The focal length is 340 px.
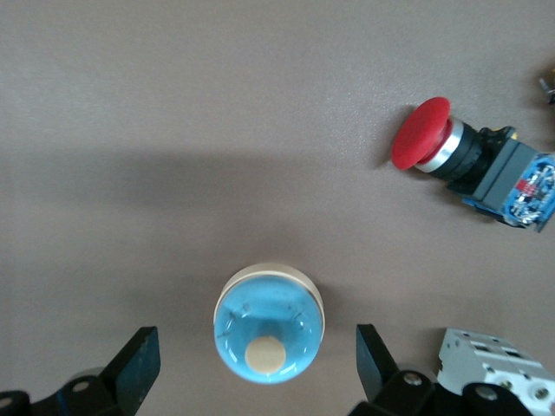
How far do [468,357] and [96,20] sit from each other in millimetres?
267

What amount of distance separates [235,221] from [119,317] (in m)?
0.096

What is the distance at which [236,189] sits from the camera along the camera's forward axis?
19.0cm

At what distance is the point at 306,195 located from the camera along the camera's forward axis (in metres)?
0.190

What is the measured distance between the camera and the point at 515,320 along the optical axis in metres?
0.199

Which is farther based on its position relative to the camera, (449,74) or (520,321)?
(520,321)

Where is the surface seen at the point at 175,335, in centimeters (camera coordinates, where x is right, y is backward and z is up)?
(-6.5, -20.8, -7.9)

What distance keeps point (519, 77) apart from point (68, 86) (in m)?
0.243

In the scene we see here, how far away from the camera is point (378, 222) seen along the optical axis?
0.191 meters

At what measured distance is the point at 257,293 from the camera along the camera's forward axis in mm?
172

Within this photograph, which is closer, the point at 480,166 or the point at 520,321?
the point at 480,166

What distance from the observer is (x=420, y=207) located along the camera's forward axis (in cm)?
18.9

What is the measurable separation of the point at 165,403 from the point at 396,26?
26.3 cm

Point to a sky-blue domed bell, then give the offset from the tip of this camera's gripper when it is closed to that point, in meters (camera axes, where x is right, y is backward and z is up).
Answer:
[270,334], offset (0.006, -0.001, -0.002)

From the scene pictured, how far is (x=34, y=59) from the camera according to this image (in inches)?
7.15

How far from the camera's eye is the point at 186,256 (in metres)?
0.198

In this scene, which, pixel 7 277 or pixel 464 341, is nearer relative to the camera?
pixel 464 341

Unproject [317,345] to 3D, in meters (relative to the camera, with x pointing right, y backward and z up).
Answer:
(0.020, -0.175, -0.071)
